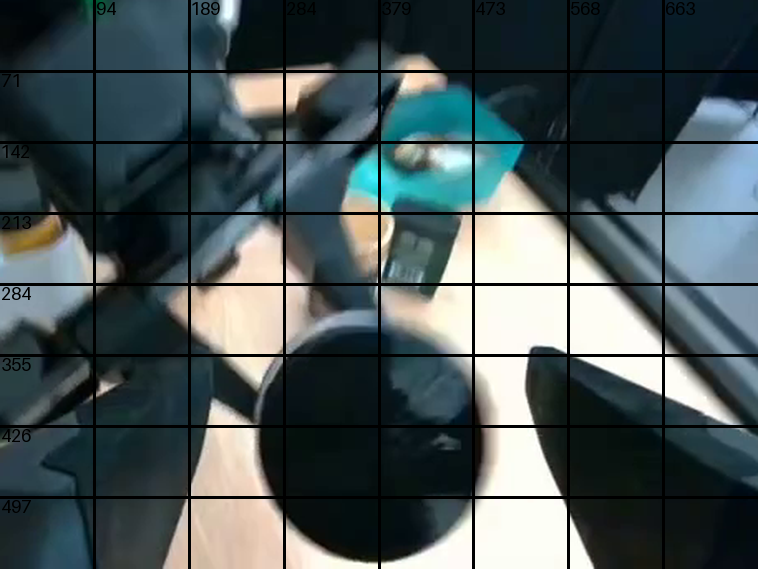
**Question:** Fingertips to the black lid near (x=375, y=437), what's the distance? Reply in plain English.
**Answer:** Roughly 0.017 m.

